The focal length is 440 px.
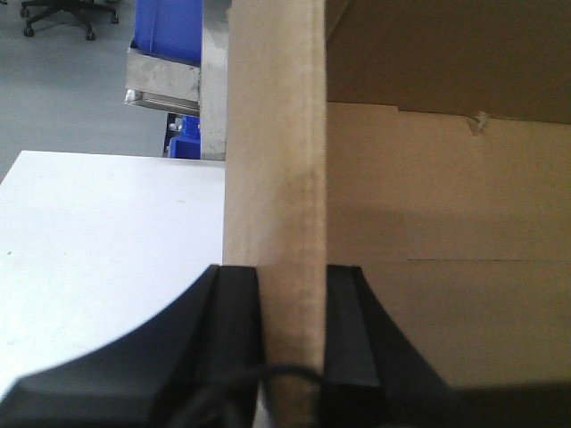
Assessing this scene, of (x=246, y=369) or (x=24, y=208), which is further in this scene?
(x=24, y=208)

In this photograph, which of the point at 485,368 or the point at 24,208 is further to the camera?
the point at 24,208

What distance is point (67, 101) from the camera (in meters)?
1.997

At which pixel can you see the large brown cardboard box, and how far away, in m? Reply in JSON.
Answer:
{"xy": [446, 223], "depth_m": 0.357}

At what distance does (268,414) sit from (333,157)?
0.260 m

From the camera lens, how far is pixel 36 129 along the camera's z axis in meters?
1.848

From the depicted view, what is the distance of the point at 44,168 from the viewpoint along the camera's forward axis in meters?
0.673

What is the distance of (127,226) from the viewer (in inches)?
24.40

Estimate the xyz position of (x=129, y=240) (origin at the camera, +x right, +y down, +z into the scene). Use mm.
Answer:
(-196, 63, 603)

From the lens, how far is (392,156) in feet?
1.176

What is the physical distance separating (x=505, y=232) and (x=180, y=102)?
21.18 inches

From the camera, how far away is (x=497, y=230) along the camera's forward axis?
1.210ft

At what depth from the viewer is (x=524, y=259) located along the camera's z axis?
0.368 metres

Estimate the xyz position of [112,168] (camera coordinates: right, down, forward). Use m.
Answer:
(-0.252, -0.039, 0.694)

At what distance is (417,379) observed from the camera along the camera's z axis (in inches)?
2.80

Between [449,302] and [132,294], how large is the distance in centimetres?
37.0

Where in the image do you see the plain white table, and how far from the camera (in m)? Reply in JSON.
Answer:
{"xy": [107, 233], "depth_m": 0.606}

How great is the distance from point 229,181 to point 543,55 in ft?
0.774

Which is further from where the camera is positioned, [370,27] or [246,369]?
[370,27]
